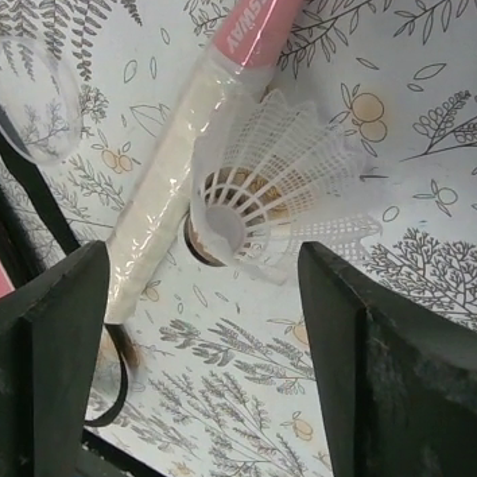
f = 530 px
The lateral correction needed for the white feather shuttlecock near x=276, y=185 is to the right.
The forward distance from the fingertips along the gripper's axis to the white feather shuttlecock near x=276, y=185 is 0.035 m.
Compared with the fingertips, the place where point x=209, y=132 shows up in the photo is higher.
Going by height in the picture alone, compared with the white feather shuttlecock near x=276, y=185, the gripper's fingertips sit lower.
